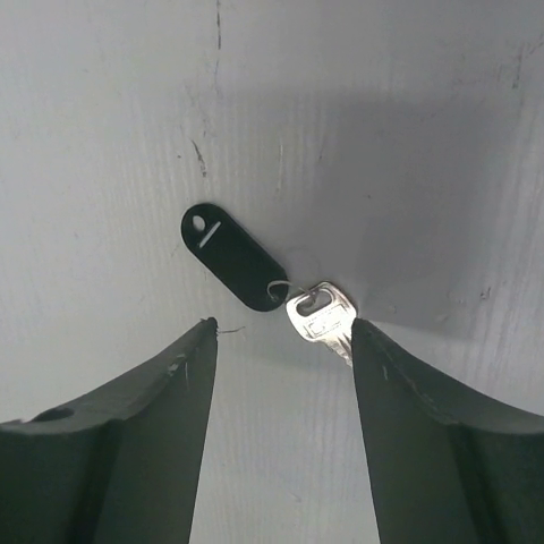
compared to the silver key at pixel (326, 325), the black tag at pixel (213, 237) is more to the left in this shot.
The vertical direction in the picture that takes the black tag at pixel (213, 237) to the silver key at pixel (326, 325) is down.
